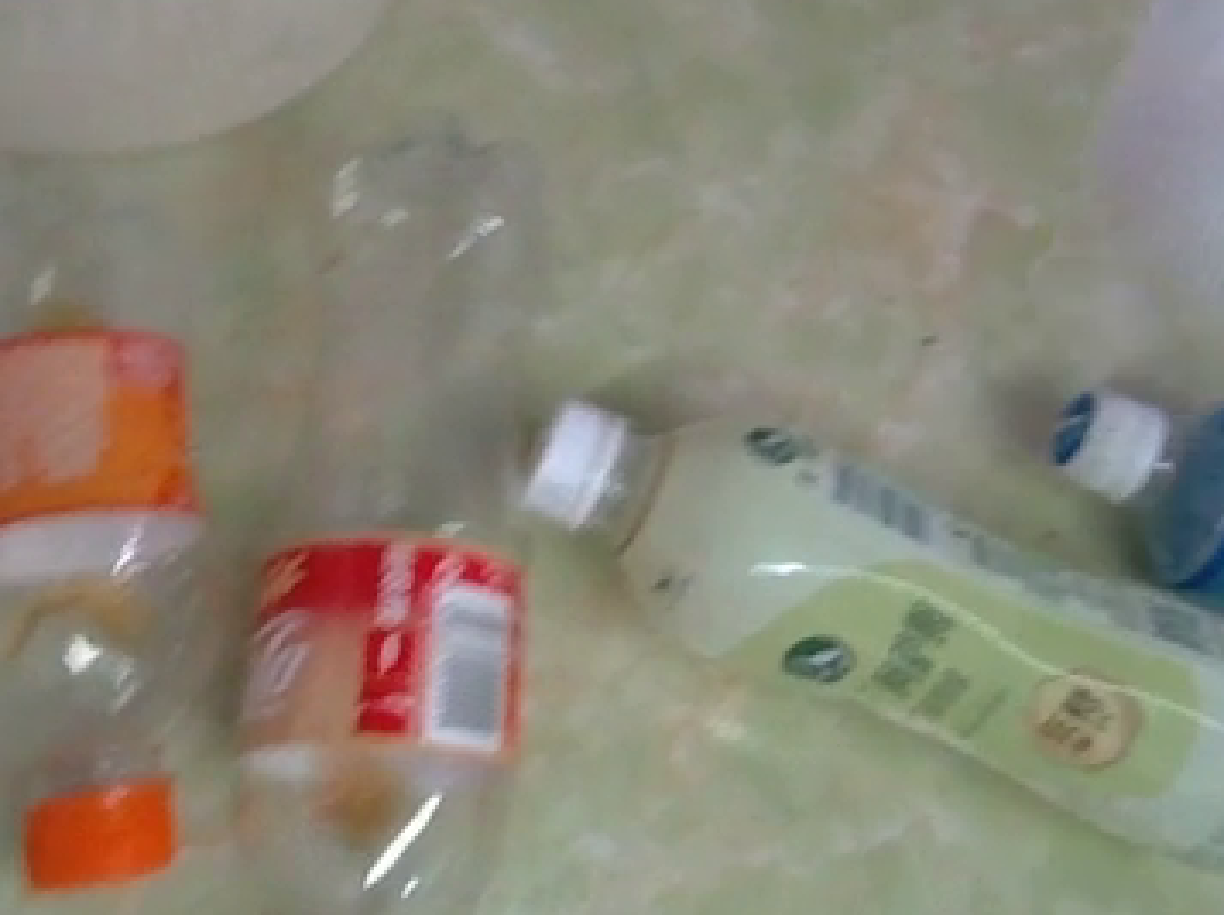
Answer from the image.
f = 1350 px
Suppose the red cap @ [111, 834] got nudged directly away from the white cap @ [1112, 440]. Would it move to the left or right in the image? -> Left
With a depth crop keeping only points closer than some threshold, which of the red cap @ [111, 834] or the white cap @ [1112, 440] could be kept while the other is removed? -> The red cap
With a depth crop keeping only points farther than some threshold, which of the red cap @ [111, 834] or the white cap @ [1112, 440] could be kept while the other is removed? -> The white cap
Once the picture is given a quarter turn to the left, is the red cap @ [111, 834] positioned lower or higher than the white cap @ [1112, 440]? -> Lower
